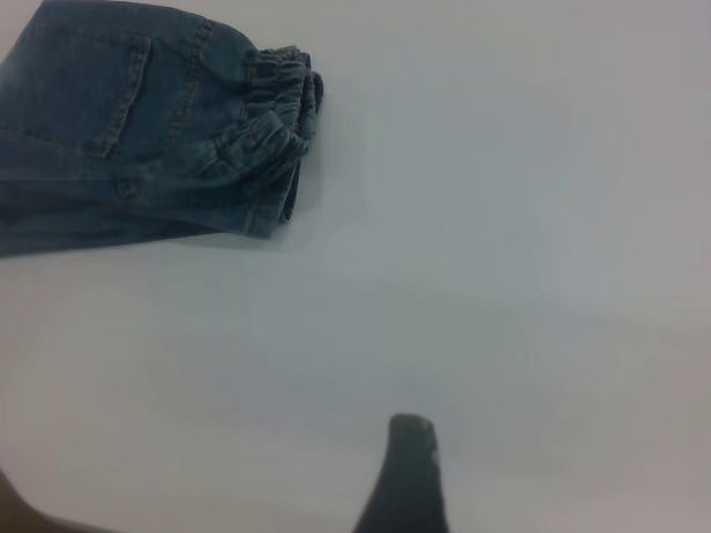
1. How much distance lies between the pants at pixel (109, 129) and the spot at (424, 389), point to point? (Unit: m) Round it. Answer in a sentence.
Going straight from the pants at pixel (109, 129) to the spot at (424, 389) covers 0.30 m.
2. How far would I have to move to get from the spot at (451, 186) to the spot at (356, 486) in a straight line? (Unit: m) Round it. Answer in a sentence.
The spot at (451, 186) and the spot at (356, 486) sit about 0.24 m from each other.
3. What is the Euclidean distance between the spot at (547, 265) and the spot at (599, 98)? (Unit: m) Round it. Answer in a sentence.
Between the spot at (547, 265) and the spot at (599, 98), the distance is 0.18 m.
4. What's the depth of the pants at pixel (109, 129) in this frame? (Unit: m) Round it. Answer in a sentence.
From the lens, the pants at pixel (109, 129) is about 0.52 m away.
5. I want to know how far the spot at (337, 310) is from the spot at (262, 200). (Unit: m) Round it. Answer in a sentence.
A straight line from the spot at (337, 310) to the spot at (262, 200) would be 0.09 m long.
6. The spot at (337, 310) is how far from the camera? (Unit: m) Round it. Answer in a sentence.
Looking through the camera, the spot at (337, 310) is about 0.47 m away.
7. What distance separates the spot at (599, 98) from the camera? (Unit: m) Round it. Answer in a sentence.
Looking through the camera, the spot at (599, 98) is about 0.59 m away.
